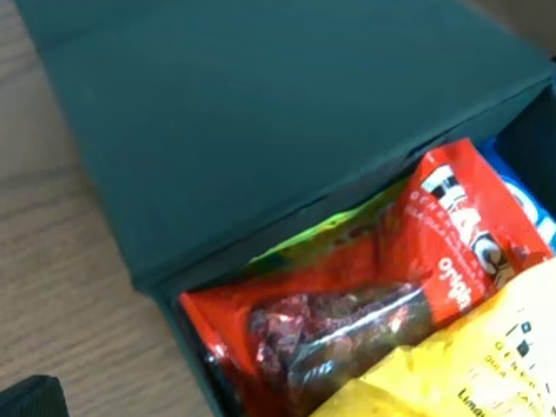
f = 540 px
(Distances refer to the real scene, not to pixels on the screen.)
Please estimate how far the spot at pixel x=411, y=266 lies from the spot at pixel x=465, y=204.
0.037 m.
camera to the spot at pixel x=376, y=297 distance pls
0.227 m.
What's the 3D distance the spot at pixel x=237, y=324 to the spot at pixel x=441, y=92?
0.133 m.
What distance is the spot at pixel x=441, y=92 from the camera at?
0.235 m.
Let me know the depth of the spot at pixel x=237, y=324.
0.225 m.
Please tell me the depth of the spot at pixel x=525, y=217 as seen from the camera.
0.233 m.
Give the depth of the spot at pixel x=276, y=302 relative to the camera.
0.231 m.
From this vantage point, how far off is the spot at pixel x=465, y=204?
0.234 m.
